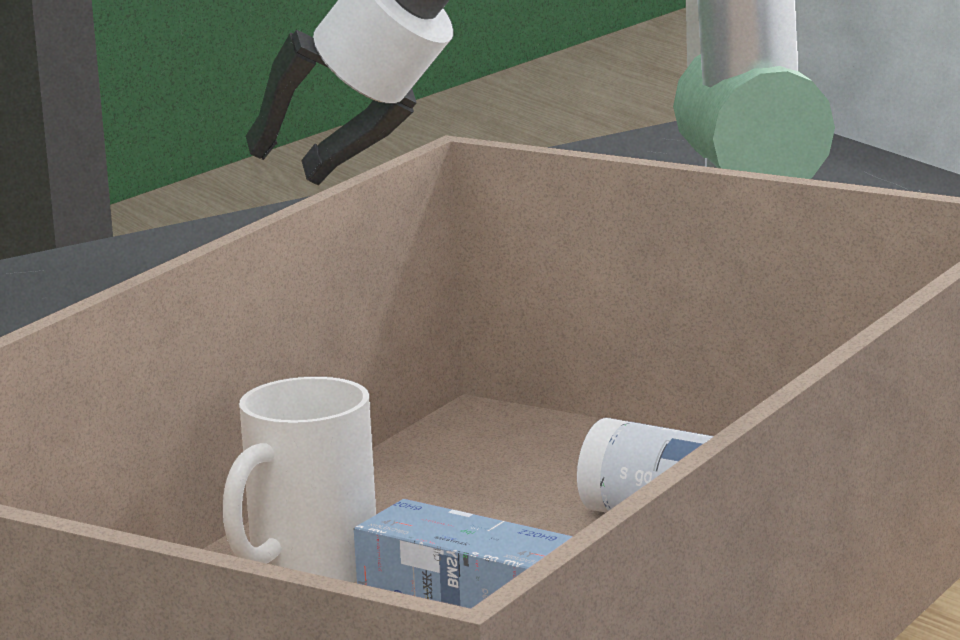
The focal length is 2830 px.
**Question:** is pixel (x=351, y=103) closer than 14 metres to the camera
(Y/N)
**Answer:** Y

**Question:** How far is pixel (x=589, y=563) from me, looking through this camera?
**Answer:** 1.15 metres

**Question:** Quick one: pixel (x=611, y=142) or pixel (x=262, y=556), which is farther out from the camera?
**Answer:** Pixel (x=611, y=142)

